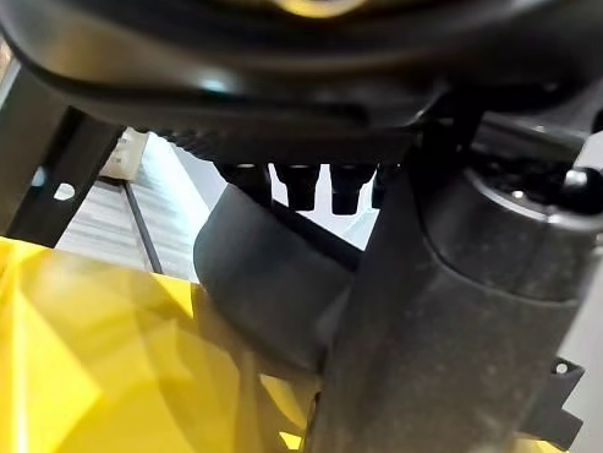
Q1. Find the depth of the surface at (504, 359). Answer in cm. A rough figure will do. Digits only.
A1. 6

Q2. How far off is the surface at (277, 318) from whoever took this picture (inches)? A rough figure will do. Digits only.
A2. 5

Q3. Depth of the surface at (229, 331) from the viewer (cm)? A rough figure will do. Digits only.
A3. 13

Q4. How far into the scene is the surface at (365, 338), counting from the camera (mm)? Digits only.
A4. 65

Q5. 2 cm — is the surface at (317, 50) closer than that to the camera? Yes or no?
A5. No.

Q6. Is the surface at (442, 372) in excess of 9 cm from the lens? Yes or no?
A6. No.

